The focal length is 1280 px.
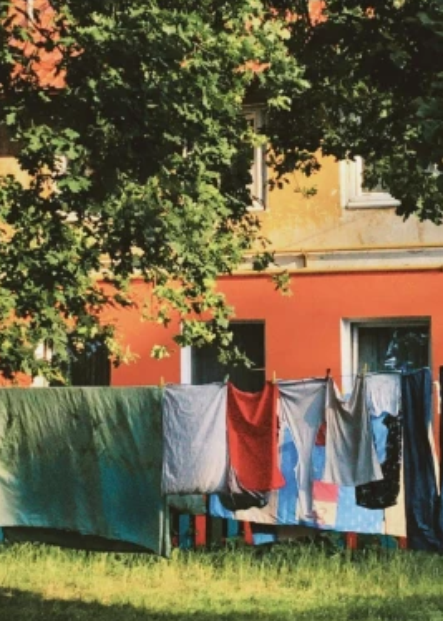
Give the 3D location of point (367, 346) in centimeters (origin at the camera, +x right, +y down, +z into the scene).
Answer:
(194, 47, 1693)

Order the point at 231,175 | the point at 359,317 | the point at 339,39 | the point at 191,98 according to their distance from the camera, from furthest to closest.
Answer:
the point at 359,317 → the point at 231,175 → the point at 191,98 → the point at 339,39

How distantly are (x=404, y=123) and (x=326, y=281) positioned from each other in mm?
8406

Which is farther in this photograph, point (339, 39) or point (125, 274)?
point (125, 274)

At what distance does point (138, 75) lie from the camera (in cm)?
875

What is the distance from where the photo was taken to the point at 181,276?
37.9 ft

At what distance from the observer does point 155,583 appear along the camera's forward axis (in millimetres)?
11720

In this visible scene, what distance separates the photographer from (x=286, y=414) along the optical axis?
40.5 ft

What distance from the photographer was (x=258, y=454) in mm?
12284

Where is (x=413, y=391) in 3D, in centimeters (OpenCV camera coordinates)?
(183, 76, 1211)

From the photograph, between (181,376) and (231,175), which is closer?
(231,175)

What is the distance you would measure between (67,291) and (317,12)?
8.04m

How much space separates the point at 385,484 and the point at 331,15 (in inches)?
192

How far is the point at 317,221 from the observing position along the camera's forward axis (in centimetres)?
1707

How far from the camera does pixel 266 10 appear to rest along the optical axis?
11.0m

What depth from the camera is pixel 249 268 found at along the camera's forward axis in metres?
17.1

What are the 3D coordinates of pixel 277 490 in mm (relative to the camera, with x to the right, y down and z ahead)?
(550, 1757, 12411)

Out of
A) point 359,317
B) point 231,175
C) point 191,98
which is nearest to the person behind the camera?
point 191,98

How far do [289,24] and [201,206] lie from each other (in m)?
1.75

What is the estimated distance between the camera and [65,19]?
32.0ft

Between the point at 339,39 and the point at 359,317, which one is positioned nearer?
the point at 339,39

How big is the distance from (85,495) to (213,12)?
16.6 ft

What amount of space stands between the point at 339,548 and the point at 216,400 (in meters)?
2.03
